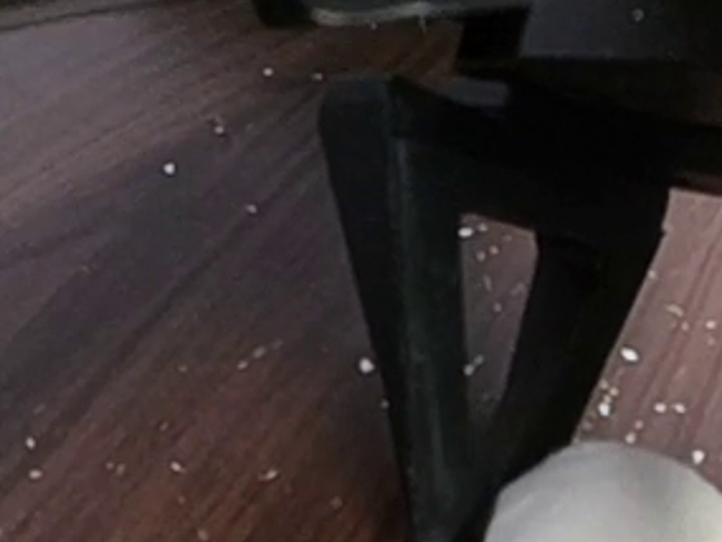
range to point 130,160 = 211 mm
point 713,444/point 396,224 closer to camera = point 396,224
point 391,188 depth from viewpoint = 115 mm
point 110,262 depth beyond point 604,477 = 73 mm
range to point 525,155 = 126 mm
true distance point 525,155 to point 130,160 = 119 mm
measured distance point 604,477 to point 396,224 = 45 mm
